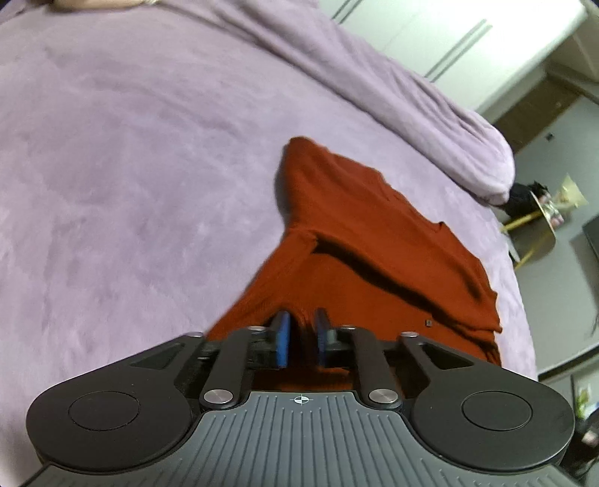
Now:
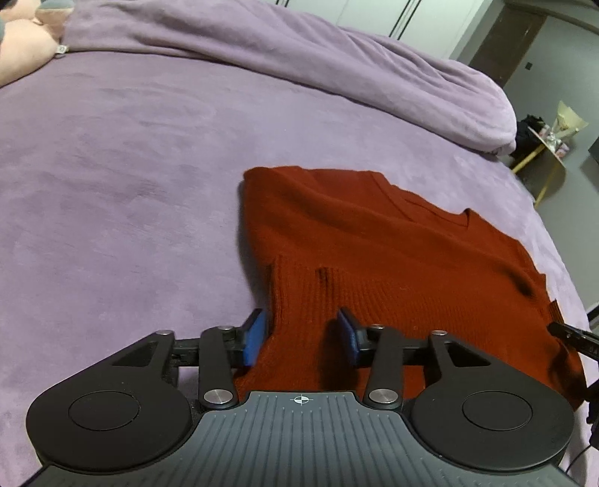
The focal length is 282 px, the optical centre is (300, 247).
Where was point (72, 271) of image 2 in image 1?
[163, 151]
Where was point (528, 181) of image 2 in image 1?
[518, 241]
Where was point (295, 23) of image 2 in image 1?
[347, 43]
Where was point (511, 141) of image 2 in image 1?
[503, 192]
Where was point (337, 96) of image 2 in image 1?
[364, 112]
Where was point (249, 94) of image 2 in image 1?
[298, 89]
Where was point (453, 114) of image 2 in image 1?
[455, 153]
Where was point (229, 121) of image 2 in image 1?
[282, 103]
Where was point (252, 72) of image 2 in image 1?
[303, 73]
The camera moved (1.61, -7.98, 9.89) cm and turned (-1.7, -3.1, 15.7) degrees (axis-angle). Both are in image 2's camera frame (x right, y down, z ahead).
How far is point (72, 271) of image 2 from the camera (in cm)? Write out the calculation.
Match in image 1: (163, 151)
Lens distortion: too large to triangulate
Estimated depth ≈ 14.7 cm
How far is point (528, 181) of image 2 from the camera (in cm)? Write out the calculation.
Match in image 1: (518, 241)
Lens distortion: too large to triangulate
Estimated depth ≈ 168.1 cm
